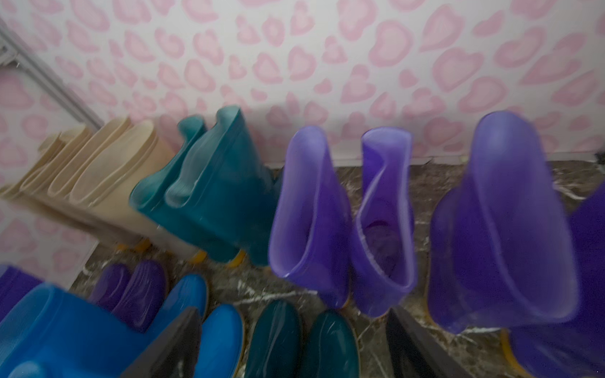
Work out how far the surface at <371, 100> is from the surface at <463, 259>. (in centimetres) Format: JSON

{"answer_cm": 35.3}

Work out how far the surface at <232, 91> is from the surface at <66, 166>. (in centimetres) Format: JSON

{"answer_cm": 32.4}

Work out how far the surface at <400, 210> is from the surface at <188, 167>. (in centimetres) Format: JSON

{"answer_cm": 24.5}

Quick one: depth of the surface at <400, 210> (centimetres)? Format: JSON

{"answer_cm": 21.5}

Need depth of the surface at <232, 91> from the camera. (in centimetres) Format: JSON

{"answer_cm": 53.3}

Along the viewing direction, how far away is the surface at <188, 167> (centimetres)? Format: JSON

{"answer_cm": 29.5}

